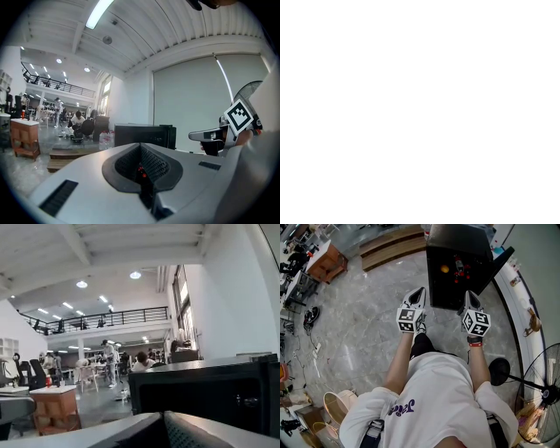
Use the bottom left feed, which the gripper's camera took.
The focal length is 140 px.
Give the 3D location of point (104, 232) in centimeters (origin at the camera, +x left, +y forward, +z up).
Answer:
(60.7, 201.7, 163.5)

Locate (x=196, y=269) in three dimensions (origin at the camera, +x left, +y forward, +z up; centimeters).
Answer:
(-125.0, 294.1, 153.7)

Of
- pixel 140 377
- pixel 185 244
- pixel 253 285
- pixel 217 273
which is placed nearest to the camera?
pixel 140 377

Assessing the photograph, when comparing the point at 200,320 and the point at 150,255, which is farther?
the point at 200,320

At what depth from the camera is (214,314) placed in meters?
2.302

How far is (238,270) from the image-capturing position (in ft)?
4.653

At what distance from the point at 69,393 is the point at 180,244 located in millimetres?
3314

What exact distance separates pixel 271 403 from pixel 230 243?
2057mm

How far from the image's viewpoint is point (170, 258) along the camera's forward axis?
2432mm

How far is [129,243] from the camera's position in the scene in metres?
2.340

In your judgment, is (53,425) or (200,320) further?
(200,320)

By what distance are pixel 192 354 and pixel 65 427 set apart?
2.573 m

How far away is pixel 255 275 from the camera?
1.125m

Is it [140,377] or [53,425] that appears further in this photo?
[53,425]

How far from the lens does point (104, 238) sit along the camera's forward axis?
2.155 meters

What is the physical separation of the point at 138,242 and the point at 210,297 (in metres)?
1.642

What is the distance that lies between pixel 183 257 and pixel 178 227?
1.839 feet

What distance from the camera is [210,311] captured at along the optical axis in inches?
96.04

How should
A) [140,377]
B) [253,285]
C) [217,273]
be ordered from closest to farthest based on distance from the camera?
[140,377] → [253,285] → [217,273]

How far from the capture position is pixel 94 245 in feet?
7.455

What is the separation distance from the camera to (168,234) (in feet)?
7.034

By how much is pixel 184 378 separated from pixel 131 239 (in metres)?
2.606

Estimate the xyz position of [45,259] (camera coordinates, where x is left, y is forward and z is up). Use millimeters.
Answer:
(1839, 2388, 1437)
